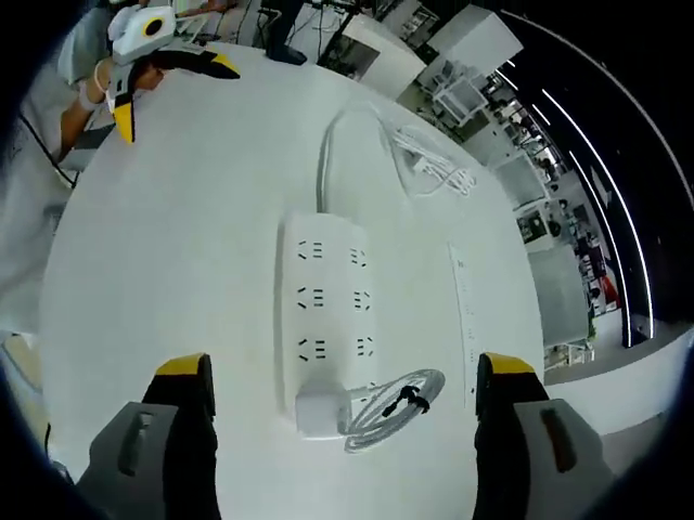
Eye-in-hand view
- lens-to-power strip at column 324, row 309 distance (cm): 19.5
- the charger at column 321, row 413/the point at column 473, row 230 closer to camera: charger at column 321, row 413
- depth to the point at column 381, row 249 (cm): 29.2
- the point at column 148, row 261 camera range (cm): 15.2
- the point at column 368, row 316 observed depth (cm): 21.6
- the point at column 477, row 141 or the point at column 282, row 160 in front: point at column 282, row 160
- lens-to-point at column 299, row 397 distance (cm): 12.7
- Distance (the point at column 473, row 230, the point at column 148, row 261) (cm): 56.6
